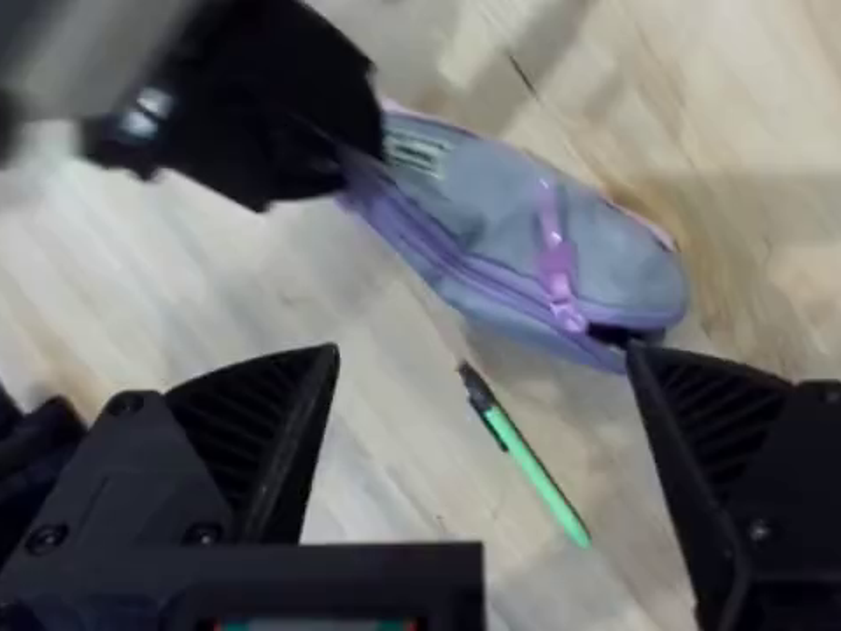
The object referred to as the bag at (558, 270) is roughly 18 centimetres long.
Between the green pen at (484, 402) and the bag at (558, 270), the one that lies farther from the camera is the green pen.
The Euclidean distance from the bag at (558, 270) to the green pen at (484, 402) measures 13 centimetres.
